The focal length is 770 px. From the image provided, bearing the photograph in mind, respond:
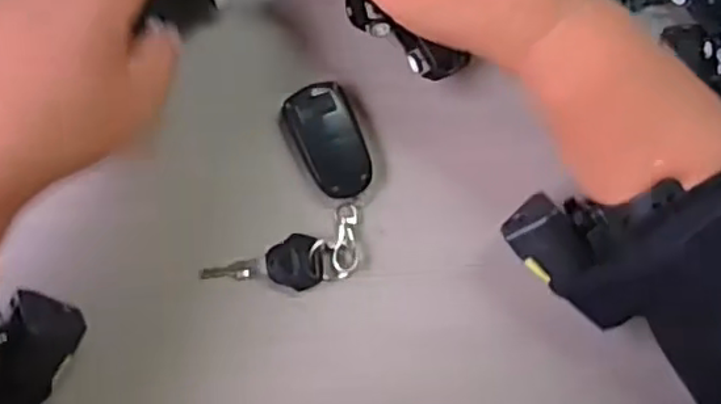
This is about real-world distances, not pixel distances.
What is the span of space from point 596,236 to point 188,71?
212 mm

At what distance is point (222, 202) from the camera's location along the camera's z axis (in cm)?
38.3

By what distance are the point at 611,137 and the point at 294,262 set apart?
0.162 m

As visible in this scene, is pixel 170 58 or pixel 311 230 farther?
pixel 311 230

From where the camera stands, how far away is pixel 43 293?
353 mm

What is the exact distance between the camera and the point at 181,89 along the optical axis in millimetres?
376

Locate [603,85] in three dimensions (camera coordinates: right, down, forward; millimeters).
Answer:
(99, -47, 311)

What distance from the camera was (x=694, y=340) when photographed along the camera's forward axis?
36.4cm

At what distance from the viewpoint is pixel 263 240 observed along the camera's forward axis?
0.385 meters

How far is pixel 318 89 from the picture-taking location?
385 millimetres

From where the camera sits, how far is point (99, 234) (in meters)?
0.366

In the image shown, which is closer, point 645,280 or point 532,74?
point 532,74

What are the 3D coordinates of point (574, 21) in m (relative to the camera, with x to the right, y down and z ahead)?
(0.086, -0.073, 0.308)

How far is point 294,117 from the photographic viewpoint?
0.381m

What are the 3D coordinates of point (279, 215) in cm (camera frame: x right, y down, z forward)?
(-4.1, 0.7, 38.7)

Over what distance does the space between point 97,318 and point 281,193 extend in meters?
0.106

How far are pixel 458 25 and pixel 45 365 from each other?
0.769 ft

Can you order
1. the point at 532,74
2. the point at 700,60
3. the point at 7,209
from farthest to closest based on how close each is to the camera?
the point at 700,60 > the point at 532,74 > the point at 7,209

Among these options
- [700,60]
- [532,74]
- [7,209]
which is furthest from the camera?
[700,60]

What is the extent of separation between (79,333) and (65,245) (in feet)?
0.137

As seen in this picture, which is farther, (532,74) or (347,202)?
(347,202)

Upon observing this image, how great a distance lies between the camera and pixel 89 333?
36.2 centimetres

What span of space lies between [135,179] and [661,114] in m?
0.241
